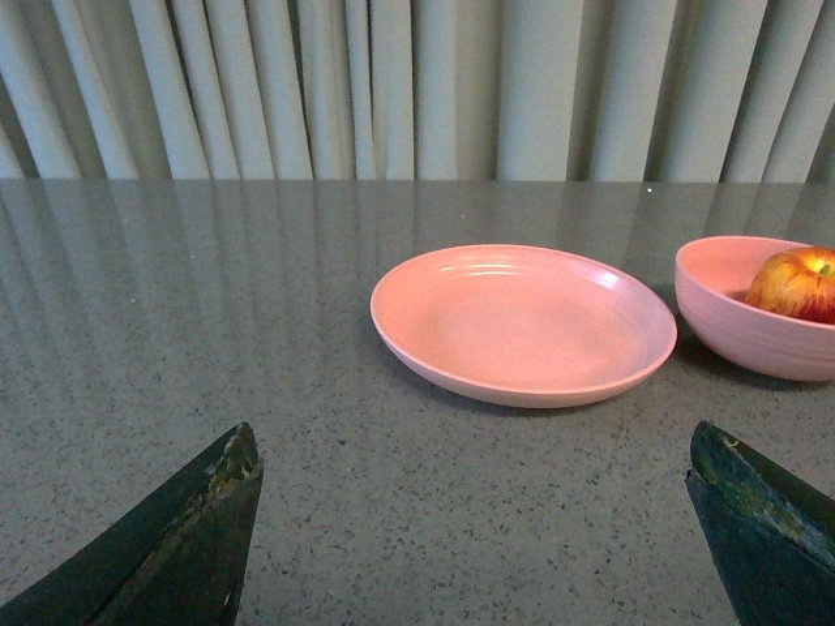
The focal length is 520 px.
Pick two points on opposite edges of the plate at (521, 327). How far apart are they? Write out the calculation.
Physical size ≈ 18.3 cm
Opposite edges: (375, 326), (676, 326)
Size in pixels = 676 − 375 = 301 px
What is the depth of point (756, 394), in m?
0.30
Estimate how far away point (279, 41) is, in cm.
62.0
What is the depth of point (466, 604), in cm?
19.0
